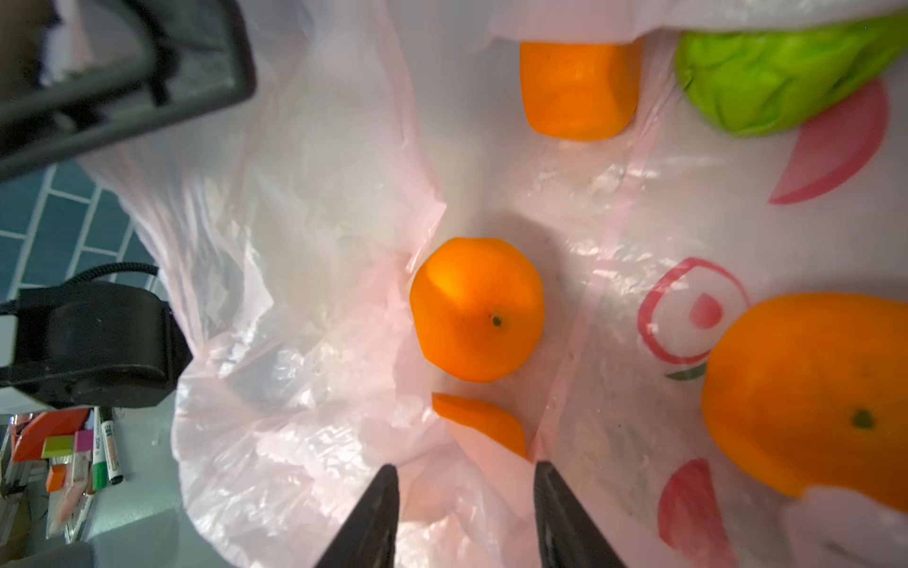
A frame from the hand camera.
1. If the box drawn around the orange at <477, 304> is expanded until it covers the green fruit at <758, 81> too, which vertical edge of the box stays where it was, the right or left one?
left
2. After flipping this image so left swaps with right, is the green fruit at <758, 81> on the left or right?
left
